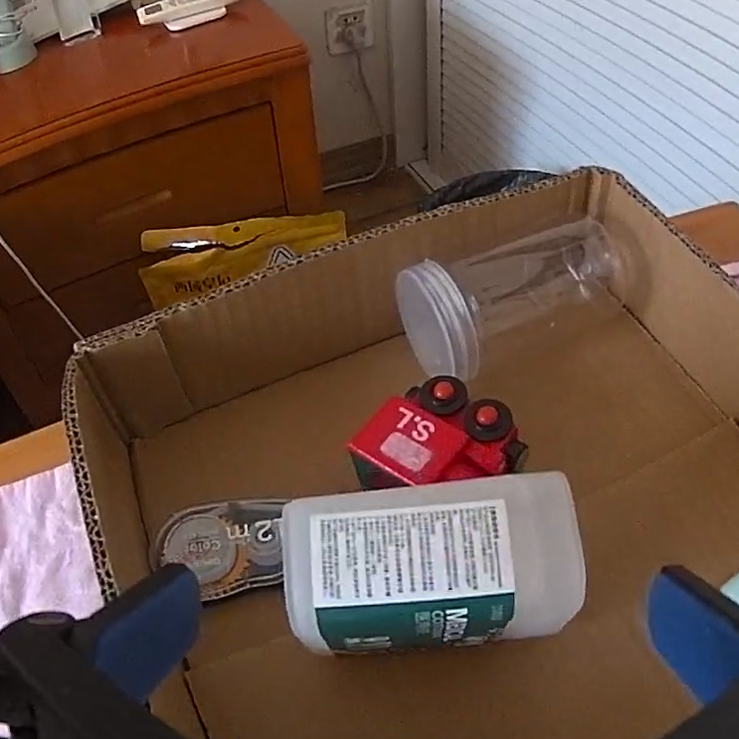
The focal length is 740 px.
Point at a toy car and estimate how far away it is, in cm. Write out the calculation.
Pixel: (431, 436)
Edges: (353, 439), (513, 420)
Span in the image = sqrt((513 - 353)^2 + (439 - 420)^2) = 161 px
Physical span ≈ 6.0 cm
Distance = focal length * physical span / span in the image = 740 * 6.0 / 161 = 27.6 cm
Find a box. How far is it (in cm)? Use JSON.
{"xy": [701, 441], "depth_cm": 29.5}
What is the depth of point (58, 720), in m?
0.069
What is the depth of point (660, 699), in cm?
23.2
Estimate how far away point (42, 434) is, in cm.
33.0
